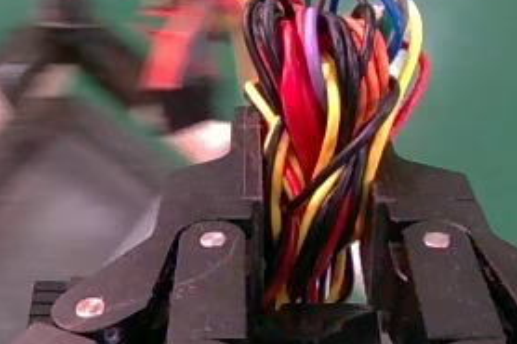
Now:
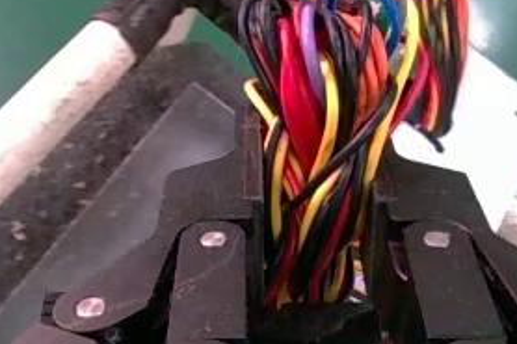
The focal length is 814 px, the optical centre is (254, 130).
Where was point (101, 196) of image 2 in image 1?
out of view
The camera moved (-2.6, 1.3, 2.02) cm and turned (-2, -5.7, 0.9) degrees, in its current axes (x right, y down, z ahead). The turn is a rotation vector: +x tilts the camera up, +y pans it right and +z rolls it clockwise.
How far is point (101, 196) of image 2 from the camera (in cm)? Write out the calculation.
Same point in image 1: out of view, so can't triangulate
Depth ≈ 41.8 cm
